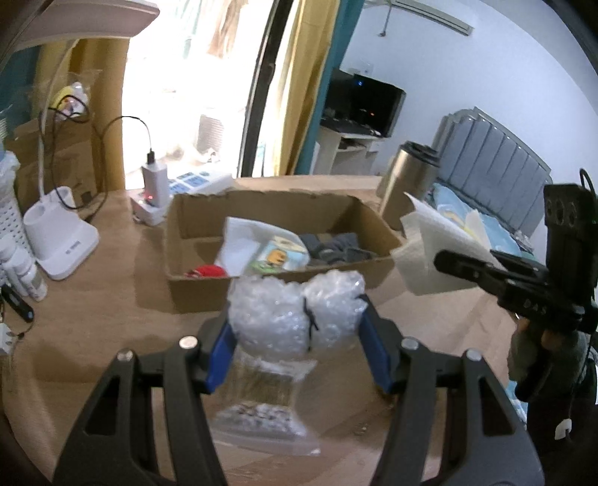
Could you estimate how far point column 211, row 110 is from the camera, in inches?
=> The camera is 73.6 inches from point column 211, row 110.
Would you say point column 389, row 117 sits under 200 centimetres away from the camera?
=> yes
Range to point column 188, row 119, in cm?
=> Around 190.0 centimetres.
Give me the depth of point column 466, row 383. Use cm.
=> Its depth is about 4.9 centimetres.
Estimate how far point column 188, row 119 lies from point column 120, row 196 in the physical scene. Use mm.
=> Roughly 2107 millimetres.
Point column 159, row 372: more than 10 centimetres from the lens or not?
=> no
